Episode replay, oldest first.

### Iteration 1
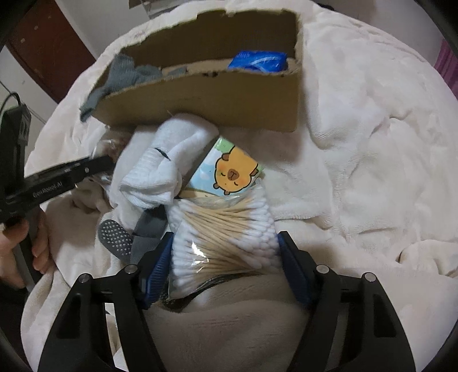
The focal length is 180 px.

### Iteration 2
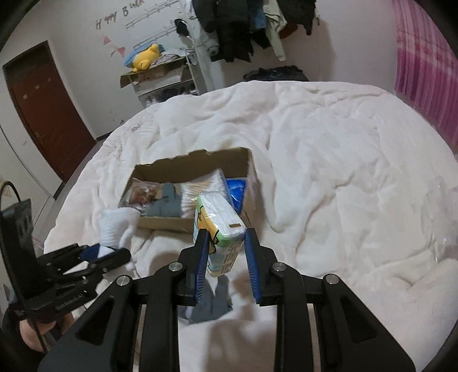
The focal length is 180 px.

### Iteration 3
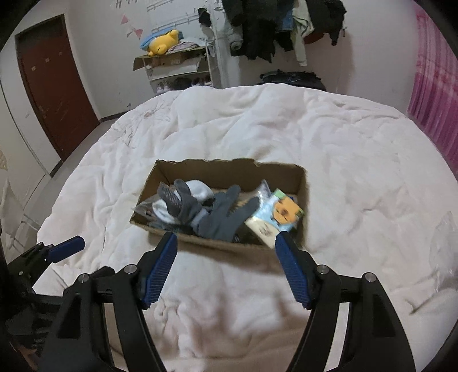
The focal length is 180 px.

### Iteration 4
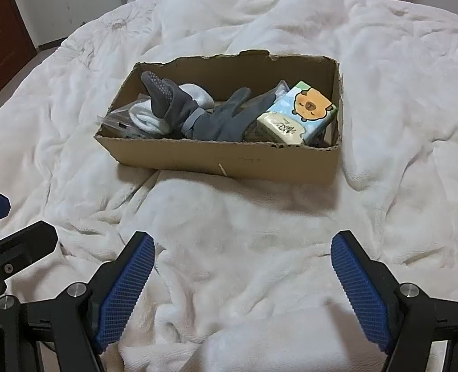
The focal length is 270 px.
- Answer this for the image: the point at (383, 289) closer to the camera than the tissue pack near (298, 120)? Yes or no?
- yes
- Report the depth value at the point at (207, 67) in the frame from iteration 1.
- ~19.9 centimeters
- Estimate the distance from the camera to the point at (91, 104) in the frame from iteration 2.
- ~144.2 centimeters
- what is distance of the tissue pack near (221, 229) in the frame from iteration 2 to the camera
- ~11.5 centimeters
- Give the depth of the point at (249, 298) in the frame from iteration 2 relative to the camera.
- ~21.6 centimeters
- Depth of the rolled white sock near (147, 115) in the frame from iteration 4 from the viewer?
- ~27.4 centimeters
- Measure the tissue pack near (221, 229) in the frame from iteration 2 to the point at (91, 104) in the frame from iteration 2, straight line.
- ~233.2 centimeters
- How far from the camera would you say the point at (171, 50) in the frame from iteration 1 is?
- ~19.2 centimeters
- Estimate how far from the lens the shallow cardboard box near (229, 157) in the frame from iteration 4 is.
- ~25.1 centimeters
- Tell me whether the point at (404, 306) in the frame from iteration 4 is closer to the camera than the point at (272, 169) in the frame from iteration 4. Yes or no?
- yes
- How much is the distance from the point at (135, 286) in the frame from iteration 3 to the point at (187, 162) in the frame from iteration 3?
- ~25.2 centimeters
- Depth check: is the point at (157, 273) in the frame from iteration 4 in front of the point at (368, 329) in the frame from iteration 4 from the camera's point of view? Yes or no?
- no
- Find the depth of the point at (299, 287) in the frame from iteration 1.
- ~7.1 centimeters
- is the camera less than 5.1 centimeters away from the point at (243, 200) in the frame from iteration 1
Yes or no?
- no
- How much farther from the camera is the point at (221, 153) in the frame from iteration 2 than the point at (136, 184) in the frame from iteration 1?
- 19.9 centimeters
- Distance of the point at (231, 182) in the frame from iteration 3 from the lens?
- ~30.3 centimeters
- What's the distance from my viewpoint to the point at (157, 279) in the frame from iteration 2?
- ~6.6 centimeters
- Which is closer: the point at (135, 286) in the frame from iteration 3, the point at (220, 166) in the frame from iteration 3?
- the point at (135, 286) in the frame from iteration 3
